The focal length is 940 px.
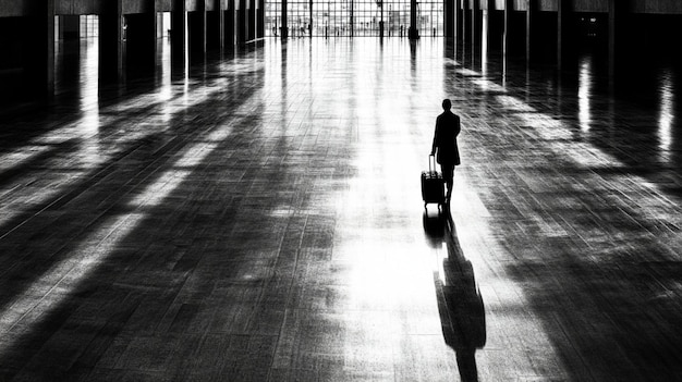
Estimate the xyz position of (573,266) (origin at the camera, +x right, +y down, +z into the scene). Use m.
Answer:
(2.76, 0.89, 11.13)

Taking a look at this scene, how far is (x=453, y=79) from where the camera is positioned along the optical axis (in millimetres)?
39156

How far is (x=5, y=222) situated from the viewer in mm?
13391

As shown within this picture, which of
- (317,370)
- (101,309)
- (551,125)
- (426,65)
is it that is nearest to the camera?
(317,370)

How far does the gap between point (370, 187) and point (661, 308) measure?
722 centimetres

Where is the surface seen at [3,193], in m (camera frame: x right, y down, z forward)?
(-5.55, 0.04, 15.45)

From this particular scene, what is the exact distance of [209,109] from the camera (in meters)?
28.2

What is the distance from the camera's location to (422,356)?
27.0 feet

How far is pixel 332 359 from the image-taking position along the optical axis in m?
8.12

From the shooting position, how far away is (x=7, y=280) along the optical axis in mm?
10523

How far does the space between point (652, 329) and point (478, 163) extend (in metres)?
9.70

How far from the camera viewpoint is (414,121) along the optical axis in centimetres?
2523

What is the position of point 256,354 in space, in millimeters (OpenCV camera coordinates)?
(-744, 1440, 8273)

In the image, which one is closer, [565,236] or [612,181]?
[565,236]

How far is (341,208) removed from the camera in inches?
570

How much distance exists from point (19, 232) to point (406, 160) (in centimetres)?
839

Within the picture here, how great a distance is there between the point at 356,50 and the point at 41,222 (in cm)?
5296

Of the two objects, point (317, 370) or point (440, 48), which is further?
point (440, 48)

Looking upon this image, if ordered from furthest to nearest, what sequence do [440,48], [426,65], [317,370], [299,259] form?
[440,48] > [426,65] > [299,259] > [317,370]

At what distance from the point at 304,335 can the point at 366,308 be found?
103cm

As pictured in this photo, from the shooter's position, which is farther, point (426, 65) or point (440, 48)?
point (440, 48)

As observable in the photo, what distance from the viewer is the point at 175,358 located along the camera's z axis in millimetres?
8156

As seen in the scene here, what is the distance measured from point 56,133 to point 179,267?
12.3m
